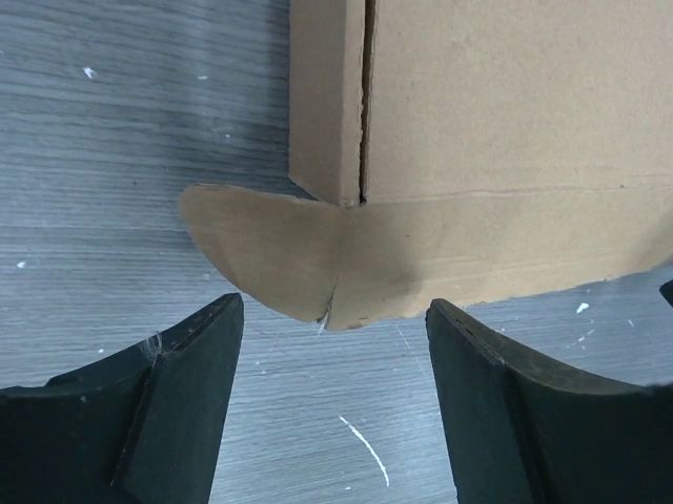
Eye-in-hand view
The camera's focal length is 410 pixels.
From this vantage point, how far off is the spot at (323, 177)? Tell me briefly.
Somewhere near 5.1 inches.

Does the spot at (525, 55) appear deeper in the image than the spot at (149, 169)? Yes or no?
no

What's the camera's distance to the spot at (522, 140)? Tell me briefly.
5.3 inches from the camera.

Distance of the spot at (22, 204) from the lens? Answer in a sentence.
The depth is 5.6 inches.

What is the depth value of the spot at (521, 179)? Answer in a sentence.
Its depth is about 5.5 inches.

